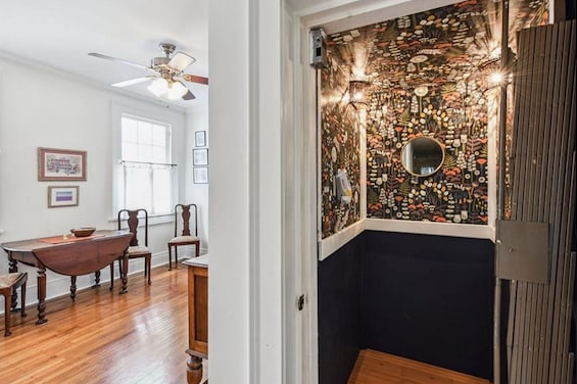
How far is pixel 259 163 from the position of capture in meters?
0.98

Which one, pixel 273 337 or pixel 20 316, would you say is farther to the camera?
pixel 20 316

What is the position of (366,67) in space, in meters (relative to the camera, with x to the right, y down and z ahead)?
(0.48, -0.77, 1.96)

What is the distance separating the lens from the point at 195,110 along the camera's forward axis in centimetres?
538

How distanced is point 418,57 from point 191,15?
64.5 inches

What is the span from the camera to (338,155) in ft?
5.96

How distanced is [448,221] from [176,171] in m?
4.39

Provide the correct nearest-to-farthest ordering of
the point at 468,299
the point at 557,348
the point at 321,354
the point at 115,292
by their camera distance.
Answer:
the point at 557,348
the point at 321,354
the point at 468,299
the point at 115,292

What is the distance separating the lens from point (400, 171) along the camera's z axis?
2342mm

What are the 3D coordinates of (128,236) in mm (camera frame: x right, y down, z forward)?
(-1899, 531, 3810)

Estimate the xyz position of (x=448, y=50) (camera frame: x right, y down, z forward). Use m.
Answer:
(0.87, -0.76, 1.69)

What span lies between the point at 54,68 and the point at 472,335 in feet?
15.5

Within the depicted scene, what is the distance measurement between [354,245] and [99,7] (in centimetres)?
242

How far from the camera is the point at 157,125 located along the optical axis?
16.5 feet

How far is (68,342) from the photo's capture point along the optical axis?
2.64m

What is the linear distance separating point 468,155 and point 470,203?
33cm

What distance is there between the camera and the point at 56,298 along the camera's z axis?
3.61 metres

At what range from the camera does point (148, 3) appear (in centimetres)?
221

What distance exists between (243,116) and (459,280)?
1.92 m

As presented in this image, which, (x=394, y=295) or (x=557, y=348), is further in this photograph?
(x=394, y=295)

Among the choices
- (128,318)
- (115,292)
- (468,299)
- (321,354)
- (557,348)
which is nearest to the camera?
(557,348)

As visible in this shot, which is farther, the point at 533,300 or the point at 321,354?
the point at 321,354

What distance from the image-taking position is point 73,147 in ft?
12.8
